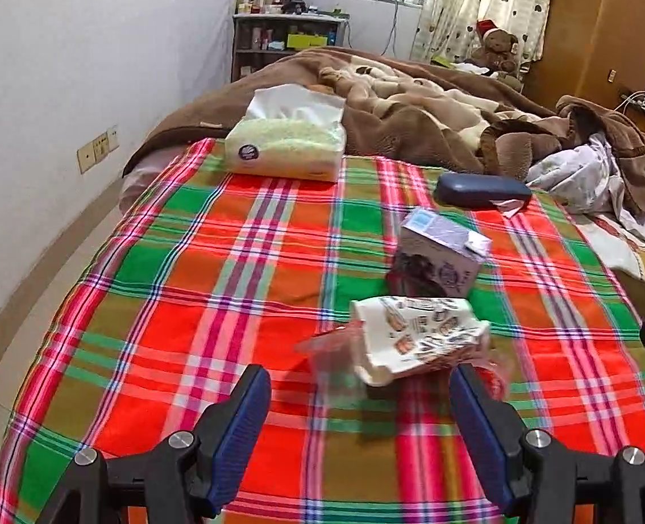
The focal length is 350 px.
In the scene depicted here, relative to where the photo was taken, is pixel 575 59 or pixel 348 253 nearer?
pixel 348 253

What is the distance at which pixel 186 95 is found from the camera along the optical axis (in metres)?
1.61

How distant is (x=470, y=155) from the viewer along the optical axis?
1.958 feet

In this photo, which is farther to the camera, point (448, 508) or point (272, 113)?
point (272, 113)

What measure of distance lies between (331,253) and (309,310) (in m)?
0.07

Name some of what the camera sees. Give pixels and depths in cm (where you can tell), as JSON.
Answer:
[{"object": "plaid tablecloth", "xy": [253, 290], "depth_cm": 26.7}, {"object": "brown blanket", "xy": [424, 108]}, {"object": "dark blue case", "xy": [483, 190], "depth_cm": 39.5}, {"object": "crumpled printed paper wrapper", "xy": [418, 335], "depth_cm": 22.1}, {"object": "purple carton", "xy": [441, 258], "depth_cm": 25.9}, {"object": "tissue pack", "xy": [287, 142], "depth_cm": 38.7}]

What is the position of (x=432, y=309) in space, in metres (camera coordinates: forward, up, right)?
(0.225, -0.032, 0.074)

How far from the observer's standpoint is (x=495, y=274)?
1.012 feet

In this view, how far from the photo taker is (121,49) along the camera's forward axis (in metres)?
1.00

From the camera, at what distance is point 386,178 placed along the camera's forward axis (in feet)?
1.41

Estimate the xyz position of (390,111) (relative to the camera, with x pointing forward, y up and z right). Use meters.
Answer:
(0.648, 0.304, 0.129)

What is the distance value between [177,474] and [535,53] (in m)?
2.92

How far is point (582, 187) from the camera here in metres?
0.62

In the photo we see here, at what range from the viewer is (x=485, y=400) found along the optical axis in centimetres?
8.6

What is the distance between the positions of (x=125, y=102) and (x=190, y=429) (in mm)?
1415

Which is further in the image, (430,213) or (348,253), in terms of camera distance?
(348,253)

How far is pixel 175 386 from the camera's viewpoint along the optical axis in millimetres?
197

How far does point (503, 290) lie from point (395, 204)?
154 millimetres
